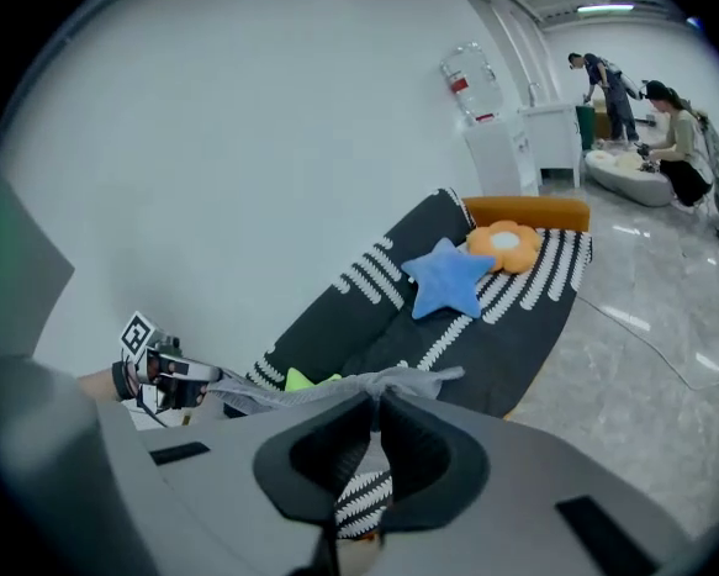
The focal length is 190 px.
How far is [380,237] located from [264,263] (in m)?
0.512

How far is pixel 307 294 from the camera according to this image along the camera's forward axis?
30.89 inches

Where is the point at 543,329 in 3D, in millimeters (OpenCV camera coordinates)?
(580, 129, 426)

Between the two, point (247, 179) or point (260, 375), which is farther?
point (260, 375)

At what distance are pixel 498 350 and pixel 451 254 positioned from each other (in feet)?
1.242

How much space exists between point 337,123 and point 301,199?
0.360 meters

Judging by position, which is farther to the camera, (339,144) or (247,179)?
(339,144)

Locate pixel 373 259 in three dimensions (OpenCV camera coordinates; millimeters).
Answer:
(58, -123, 801)

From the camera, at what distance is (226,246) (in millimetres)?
611

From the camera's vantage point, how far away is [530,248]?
21.53 inches

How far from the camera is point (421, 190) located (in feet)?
2.885

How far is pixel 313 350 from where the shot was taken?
29.74 inches

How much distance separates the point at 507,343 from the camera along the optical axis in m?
0.468

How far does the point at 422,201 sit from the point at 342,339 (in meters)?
0.783

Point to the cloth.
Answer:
[349, 385]

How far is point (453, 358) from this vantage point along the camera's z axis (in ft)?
1.791

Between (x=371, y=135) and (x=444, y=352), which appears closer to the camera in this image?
(x=444, y=352)

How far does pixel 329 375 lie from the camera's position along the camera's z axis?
2.580 feet
